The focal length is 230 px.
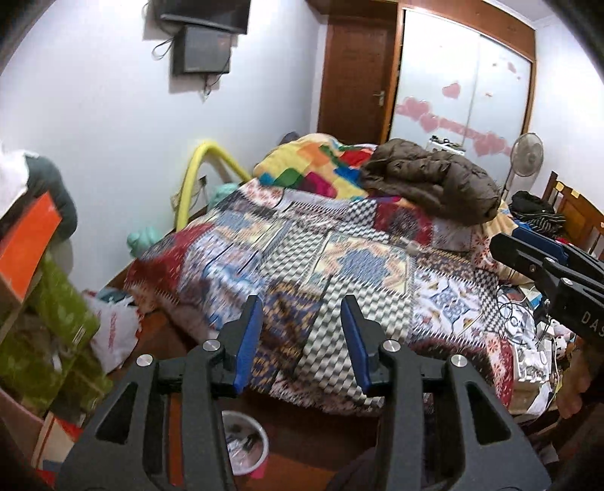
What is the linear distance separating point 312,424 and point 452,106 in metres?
2.604

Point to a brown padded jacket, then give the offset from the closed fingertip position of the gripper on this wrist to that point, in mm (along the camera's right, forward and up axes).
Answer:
(430, 181), offset (432, 545, 244)

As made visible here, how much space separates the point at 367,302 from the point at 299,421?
0.512 metres

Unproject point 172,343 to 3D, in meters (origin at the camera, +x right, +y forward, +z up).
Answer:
(-0.528, 0.773, -0.405)

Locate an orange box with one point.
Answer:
(30, 241)

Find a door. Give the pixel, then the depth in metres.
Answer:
(355,76), 2.272 metres

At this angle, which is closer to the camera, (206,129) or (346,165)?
(346,165)

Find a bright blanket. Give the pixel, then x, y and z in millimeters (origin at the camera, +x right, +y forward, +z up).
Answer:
(302, 170), at (-1, 894, 293)

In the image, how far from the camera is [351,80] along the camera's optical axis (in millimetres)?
2325

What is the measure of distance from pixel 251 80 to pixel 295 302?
1719mm

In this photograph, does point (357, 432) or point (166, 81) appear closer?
point (357, 432)

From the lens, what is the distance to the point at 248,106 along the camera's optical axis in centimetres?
152.9

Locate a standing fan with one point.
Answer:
(524,159)

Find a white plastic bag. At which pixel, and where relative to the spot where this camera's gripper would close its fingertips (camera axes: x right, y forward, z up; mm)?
[113,332], offset (-720, 480, -305)

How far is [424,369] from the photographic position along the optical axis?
6.3cm

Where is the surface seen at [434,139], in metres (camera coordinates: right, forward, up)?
(1.186, 1.683, 0.936)

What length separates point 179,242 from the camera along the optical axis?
49.4 centimetres

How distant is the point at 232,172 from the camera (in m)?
1.652

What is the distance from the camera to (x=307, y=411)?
2.088ft

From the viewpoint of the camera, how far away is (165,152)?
100.8 centimetres

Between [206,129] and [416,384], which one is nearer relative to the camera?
[416,384]

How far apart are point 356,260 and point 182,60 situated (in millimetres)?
1203

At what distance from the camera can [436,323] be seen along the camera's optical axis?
0.410 m
